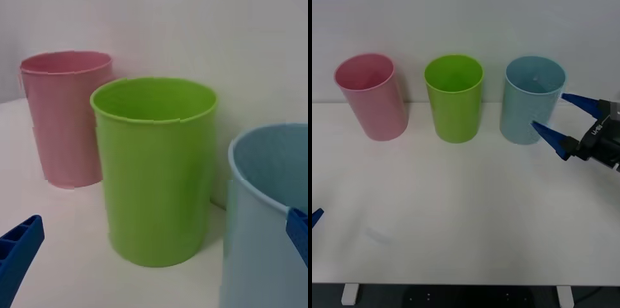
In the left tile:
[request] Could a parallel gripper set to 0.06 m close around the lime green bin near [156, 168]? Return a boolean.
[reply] False
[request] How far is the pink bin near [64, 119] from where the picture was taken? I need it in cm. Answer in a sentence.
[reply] The pink bin near [64, 119] appears at a camera distance of 54.7 cm.
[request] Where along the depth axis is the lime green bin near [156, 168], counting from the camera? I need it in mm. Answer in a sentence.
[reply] Measured from the camera, the lime green bin near [156, 168] is 367 mm away.
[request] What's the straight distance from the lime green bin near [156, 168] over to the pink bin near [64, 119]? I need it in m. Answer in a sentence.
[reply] The vector from the lime green bin near [156, 168] to the pink bin near [64, 119] has a length of 0.247 m.
